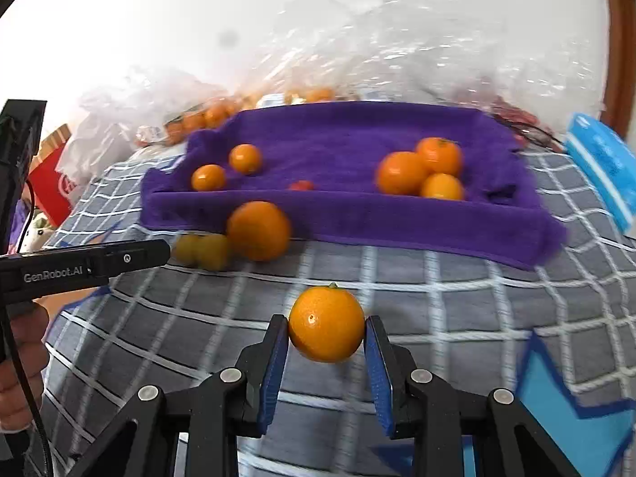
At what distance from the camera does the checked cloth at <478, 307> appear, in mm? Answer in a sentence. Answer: In this image, the depth of the checked cloth at <478, 307> is roughly 145 mm.
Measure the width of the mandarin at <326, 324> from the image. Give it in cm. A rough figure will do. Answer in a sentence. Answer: For the mandarin at <326, 324>, the width is 3 cm.
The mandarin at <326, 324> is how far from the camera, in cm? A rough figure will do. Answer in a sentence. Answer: In this image, the depth of the mandarin at <326, 324> is roughly 10 cm.
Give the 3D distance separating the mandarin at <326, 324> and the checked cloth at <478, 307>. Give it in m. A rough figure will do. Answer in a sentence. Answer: Between the mandarin at <326, 324> and the checked cloth at <478, 307>, the distance is 0.10 m.
